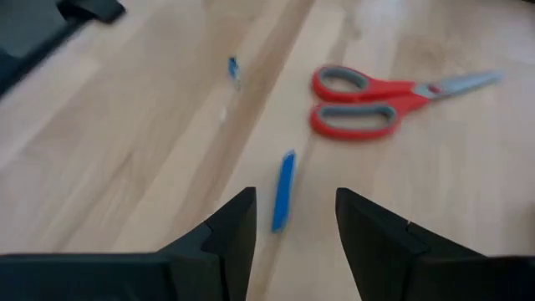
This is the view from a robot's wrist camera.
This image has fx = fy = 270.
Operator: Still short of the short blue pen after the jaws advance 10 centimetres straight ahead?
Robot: nope
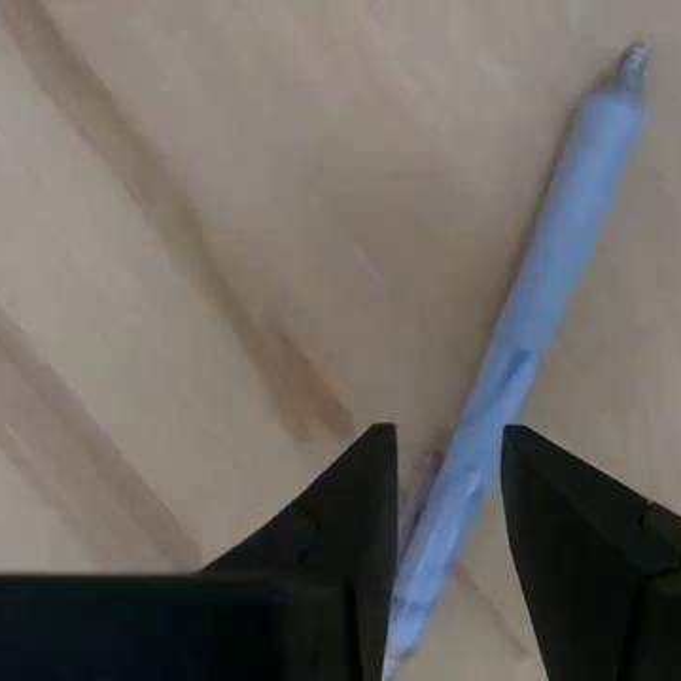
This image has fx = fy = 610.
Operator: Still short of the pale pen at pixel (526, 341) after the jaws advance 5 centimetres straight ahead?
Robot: nope
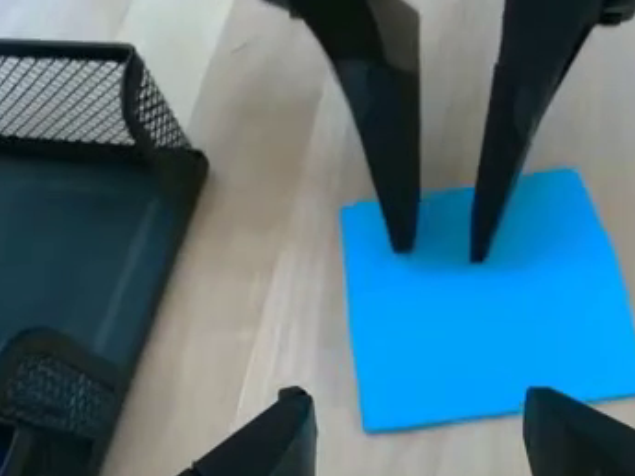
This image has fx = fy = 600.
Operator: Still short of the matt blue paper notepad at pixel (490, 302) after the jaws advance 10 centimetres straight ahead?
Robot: nope
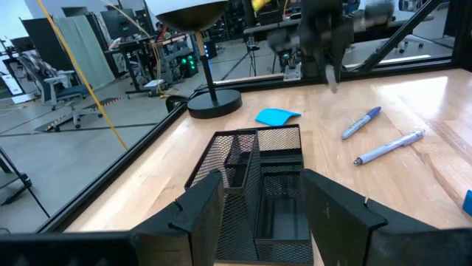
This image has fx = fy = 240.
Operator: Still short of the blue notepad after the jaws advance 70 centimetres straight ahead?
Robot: nope
